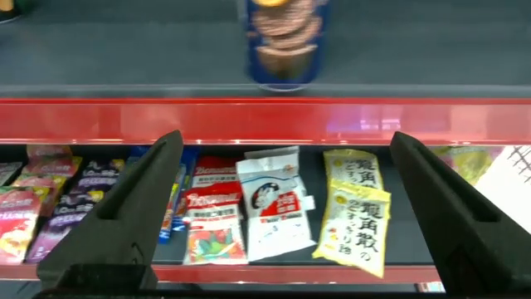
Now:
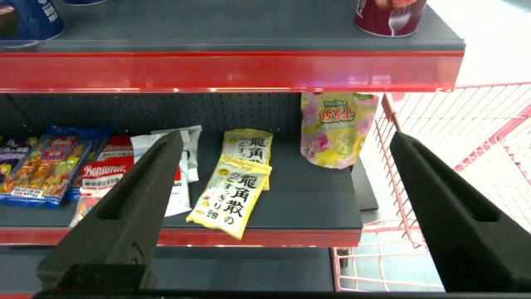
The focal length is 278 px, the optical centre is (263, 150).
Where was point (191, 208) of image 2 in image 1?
[315, 242]
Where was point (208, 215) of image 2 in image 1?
[340, 250]
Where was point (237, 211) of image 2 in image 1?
[371, 245]
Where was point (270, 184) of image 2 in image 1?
[390, 212]
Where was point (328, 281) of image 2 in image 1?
out of view
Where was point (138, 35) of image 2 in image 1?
[427, 76]
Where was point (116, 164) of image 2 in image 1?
[225, 192]
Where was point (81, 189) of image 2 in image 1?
[188, 221]
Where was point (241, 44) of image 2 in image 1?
out of view
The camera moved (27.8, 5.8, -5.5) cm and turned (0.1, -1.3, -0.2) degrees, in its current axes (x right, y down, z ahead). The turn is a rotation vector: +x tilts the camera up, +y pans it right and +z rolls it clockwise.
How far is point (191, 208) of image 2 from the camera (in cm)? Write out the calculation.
Match in image 1: (315, 242)
Lens distortion: small
Corrected for the turn = (315, 242) rotated by (-0.1, 1.3, 0.2) degrees = (321, 243)
Disparity in x = 321 - 191 = 130 px
Pixels from centre = 321 - 263 = 58 px
Depth = (focal length * move right - pixels from centre * move ahead) / disparity = (278 * 27.8 - 58 * (-5.5)) / 130 = (7728.4 - (-319)) / 130 = 8047.4 / 130 = 61.9 cm
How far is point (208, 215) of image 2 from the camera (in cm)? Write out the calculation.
Match in image 1: (340, 250)
Lens distortion: small
Corrected for the turn = (340, 250) rotated by (-0.1, 1.3, 0.2) degrees = (347, 251)
Disparity in x = 347 - 208 = 139 px
Pixels from centre = 347 - 263 = 84 px
Depth = (focal length * move right - pixels from centre * move ahead) / disparity = (278 * 27.8 - 84 * (-5.5)) / 139 = (7728.4 - (-462)) / 139 = 8190.4 / 139 = 58.9 cm
